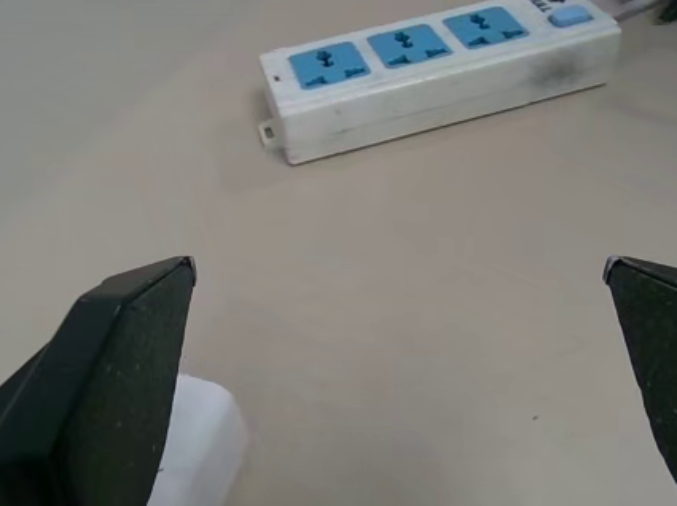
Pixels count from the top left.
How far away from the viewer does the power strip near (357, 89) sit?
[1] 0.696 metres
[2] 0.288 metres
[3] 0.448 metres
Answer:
2
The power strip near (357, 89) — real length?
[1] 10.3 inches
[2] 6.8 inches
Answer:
2
